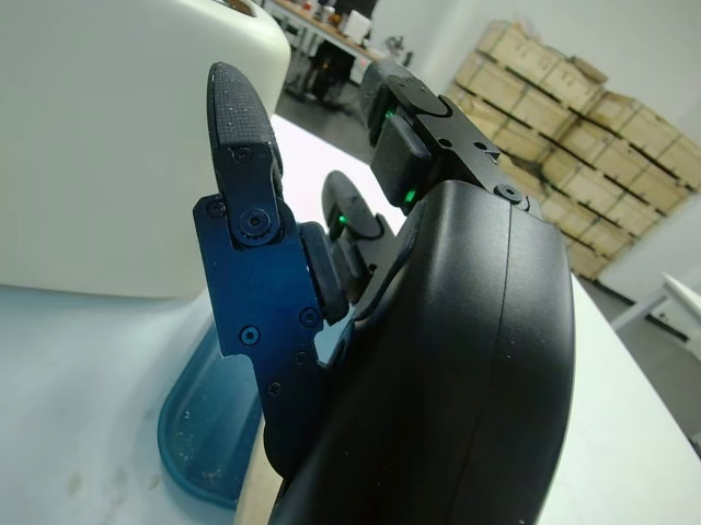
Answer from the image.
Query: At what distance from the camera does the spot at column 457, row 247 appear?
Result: 6.3 cm
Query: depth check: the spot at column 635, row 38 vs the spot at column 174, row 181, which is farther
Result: The spot at column 635, row 38
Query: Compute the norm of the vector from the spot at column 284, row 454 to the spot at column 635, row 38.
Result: 392.8 cm
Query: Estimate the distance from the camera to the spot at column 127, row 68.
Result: 12.1 cm
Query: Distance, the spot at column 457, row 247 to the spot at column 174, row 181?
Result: 14.2 cm
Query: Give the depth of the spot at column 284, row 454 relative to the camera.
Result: 6.7 cm
